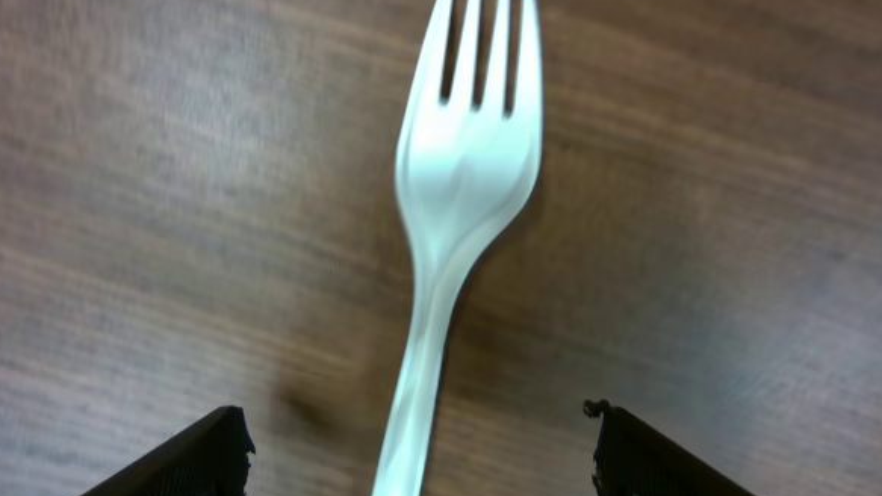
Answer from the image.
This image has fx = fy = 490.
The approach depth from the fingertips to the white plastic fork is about 3.2 cm.
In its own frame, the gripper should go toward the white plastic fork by 1.0 cm right and 4.4 cm up.
